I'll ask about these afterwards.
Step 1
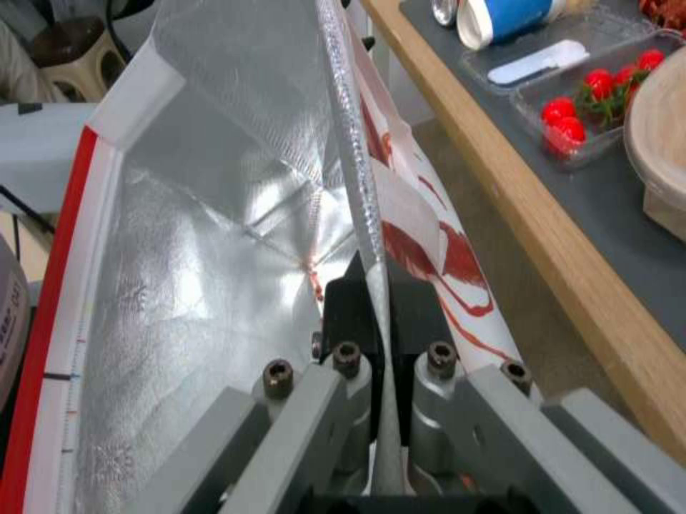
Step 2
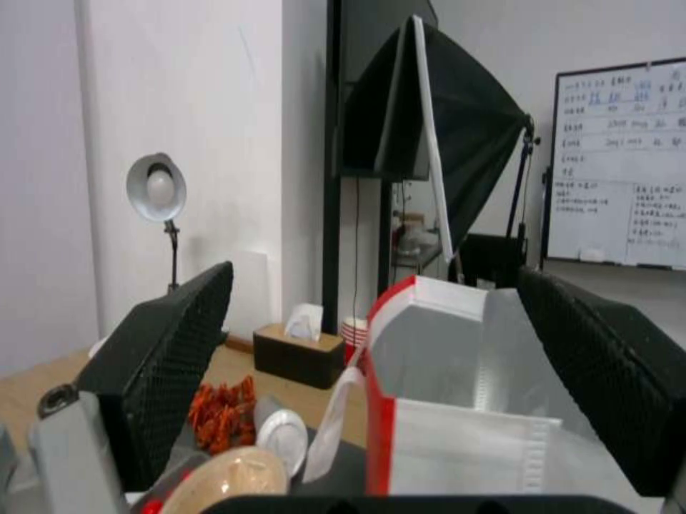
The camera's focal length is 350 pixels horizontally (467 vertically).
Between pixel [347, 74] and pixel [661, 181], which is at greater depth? pixel [661, 181]
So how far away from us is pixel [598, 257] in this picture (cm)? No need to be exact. roughly 213 centimeters
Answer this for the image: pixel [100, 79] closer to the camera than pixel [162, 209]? no
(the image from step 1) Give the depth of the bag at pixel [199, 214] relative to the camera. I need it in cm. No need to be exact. roughly 30 centimeters
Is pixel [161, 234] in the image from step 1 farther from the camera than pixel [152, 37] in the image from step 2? no
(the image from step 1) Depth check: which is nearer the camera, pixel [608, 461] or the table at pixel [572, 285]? pixel [608, 461]
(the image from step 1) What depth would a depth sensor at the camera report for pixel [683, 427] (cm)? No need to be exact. roughly 21 centimeters
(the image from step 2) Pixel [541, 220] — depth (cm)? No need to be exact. roughly 237 centimeters
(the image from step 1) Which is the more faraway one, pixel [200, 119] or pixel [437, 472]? pixel [200, 119]
